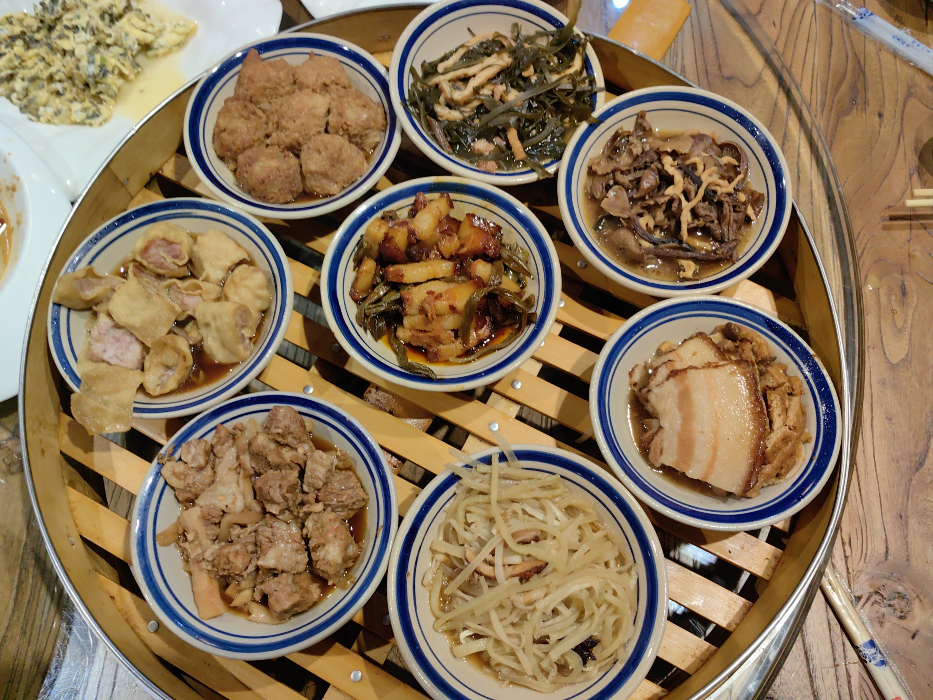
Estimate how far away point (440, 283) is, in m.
0.487
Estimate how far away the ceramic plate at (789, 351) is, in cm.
48.6
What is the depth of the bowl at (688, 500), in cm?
48.6
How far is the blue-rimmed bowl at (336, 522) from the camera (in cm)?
45.7
